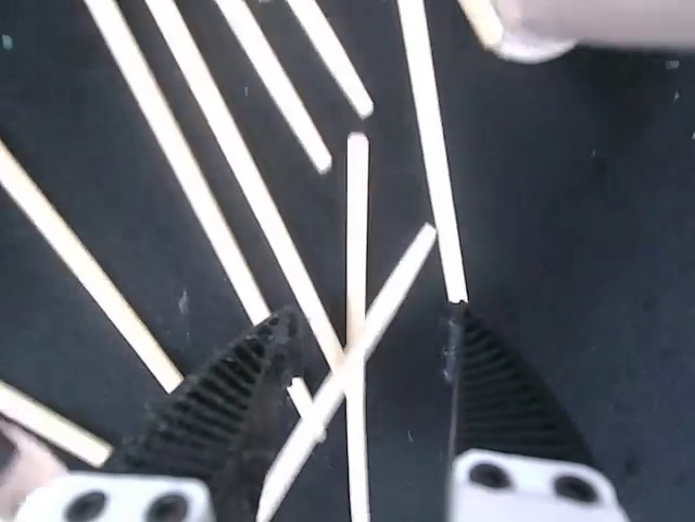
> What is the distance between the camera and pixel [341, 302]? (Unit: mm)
155
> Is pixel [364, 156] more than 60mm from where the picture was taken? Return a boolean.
True
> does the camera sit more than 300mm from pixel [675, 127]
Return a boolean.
False
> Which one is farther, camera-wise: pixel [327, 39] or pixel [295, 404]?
pixel [295, 404]
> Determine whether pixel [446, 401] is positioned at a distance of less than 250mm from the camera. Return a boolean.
True
